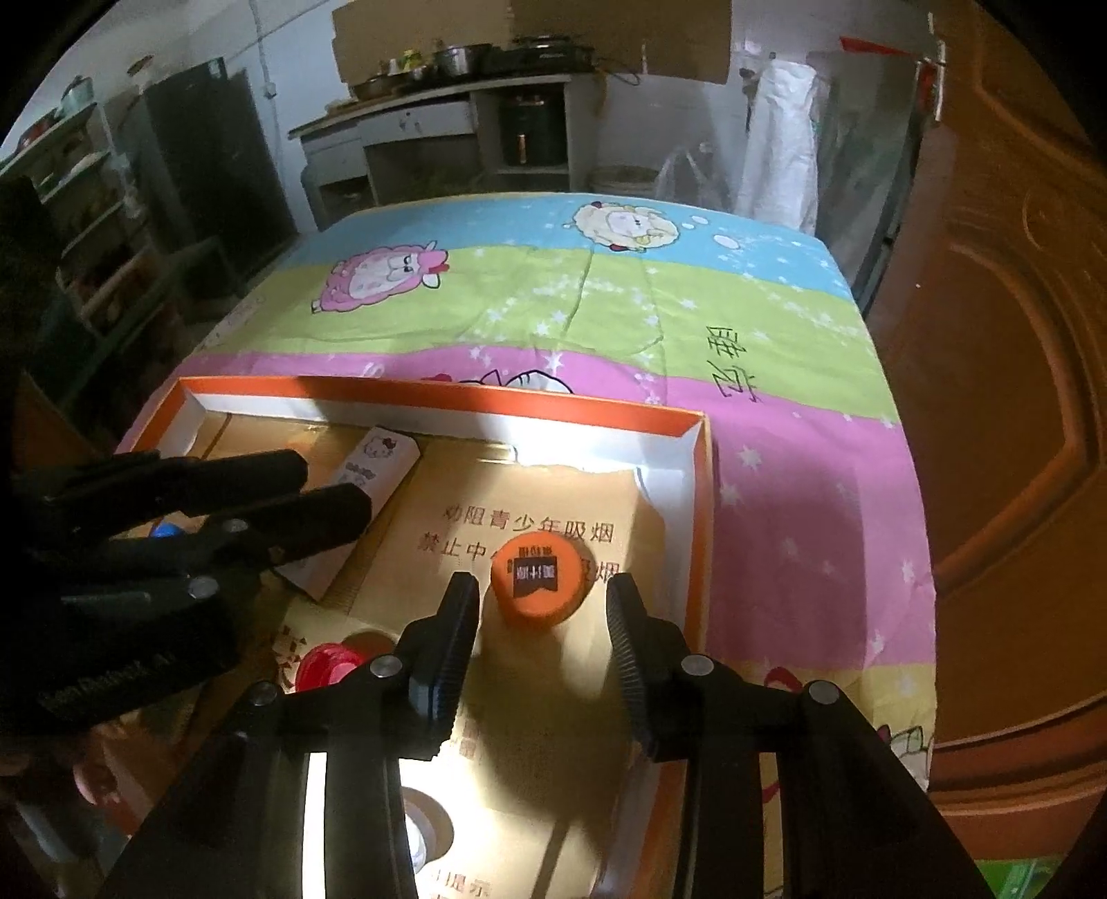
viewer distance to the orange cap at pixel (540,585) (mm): 126
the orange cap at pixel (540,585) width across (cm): 3
